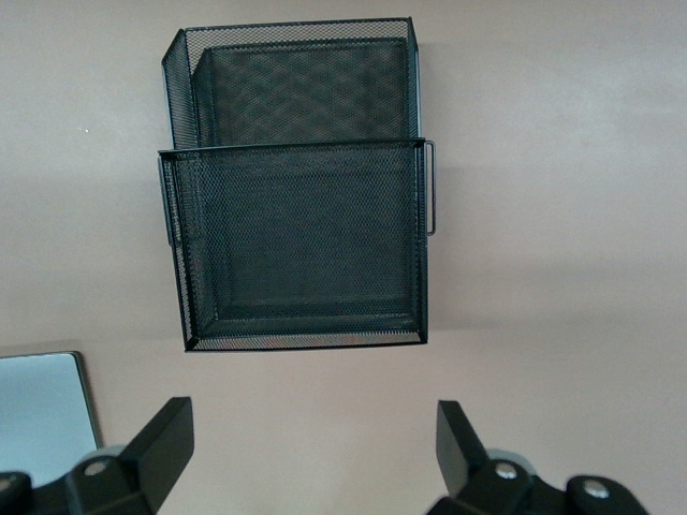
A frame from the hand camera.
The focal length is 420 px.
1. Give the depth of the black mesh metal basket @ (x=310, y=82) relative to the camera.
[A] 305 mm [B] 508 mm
[B] 508 mm
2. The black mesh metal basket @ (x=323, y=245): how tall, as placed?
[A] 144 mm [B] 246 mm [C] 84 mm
[A] 144 mm
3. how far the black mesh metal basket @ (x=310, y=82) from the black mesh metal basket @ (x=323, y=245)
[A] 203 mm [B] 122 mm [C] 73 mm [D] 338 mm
[A] 203 mm
